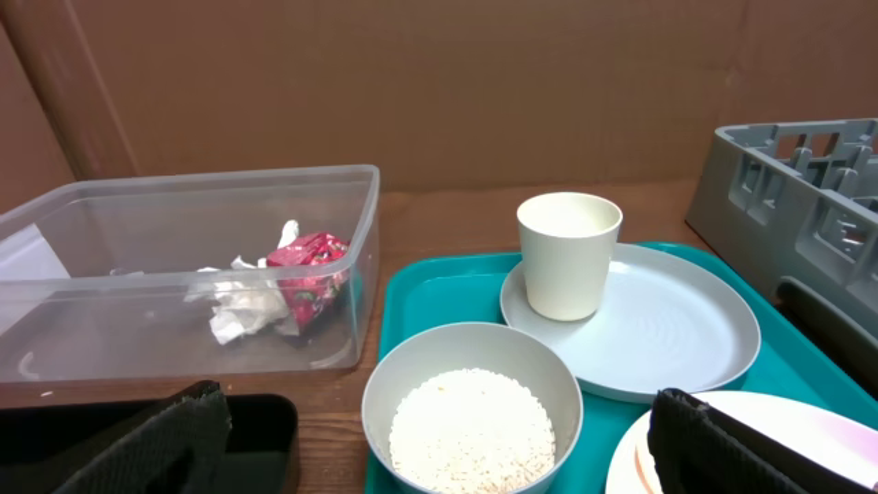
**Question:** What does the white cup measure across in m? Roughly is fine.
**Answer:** roughly 0.06 m

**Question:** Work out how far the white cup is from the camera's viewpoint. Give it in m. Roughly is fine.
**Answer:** That's 0.36 m.

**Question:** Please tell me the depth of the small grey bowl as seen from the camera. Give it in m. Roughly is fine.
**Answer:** Roughly 0.30 m from the viewpoint.

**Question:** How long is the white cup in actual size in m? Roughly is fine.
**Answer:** Somewhere around 0.10 m.

